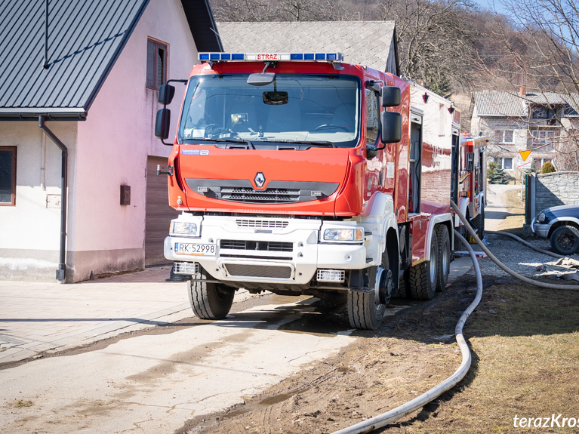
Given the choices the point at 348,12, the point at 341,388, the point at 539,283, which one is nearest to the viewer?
the point at 341,388

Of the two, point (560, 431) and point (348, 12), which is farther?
point (348, 12)

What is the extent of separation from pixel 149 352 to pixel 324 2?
37.0m

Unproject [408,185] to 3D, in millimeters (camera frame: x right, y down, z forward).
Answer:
(1771, -471, 10197)

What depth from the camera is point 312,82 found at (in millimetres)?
8207

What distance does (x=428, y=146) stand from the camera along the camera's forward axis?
11.2m

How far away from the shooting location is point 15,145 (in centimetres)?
1349

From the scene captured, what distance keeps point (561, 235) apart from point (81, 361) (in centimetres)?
1600

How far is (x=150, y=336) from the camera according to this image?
851 cm

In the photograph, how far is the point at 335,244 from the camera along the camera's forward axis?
25.4 feet

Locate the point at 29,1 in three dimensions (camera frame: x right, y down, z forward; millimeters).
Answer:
(-5762, -4791, 15393)

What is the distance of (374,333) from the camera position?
8.74 meters

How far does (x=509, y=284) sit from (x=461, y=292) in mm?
1094

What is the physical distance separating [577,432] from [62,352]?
5.40 metres

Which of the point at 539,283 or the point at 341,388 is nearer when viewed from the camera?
the point at 341,388

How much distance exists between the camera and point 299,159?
7792mm

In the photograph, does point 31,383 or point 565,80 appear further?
point 565,80

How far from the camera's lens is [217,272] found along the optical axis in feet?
26.9

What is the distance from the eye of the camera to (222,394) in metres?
6.05

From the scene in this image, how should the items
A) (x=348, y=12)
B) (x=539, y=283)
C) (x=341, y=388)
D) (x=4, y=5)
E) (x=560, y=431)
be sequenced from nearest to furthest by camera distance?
(x=560, y=431)
(x=341, y=388)
(x=539, y=283)
(x=4, y=5)
(x=348, y=12)

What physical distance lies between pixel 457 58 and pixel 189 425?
105ft

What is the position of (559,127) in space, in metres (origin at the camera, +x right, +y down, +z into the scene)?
(5.25, -1.75, 13.29)

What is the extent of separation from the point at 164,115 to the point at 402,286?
201 inches
